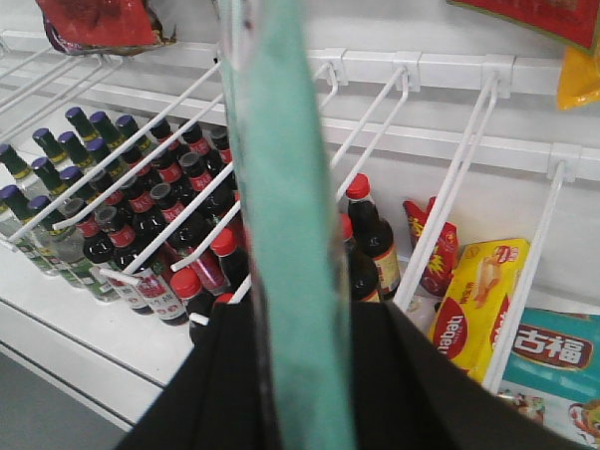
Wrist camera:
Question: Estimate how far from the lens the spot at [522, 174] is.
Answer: Maybe 54.7 centimeters.

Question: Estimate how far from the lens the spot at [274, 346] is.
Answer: Maybe 7.6 centimeters.

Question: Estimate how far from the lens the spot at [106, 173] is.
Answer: Maybe 71.2 centimeters.

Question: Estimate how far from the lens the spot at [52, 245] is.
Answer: Maybe 76.2 centimeters.

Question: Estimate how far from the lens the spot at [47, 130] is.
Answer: Maybe 85.2 centimeters.

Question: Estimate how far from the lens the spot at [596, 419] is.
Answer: Maybe 51.4 centimeters.

